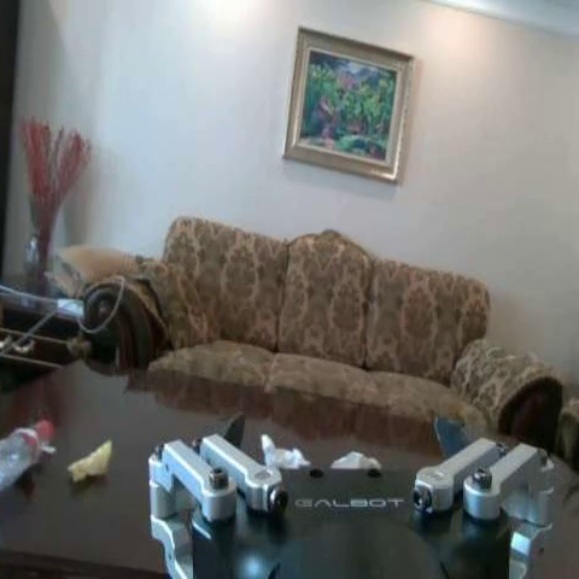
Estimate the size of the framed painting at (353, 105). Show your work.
Physical span ≈ 79.5 cm
Edge pixels: (290, 98), (407, 112)
Apparent span = √((407 − 290)² + (112 − 98)²) = 118 px
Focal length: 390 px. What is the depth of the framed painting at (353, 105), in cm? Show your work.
Depth = focal length × physical span / apparent span = 390 × 79.5 / 118 = 262.8 cm
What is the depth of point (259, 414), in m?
1.227
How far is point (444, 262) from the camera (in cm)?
275.0
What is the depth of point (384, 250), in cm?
273.6
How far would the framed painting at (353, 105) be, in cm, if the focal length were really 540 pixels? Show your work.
Depth = focal length × physical span / apparent span = 540 × 79.5 / 118 = 363.8 cm
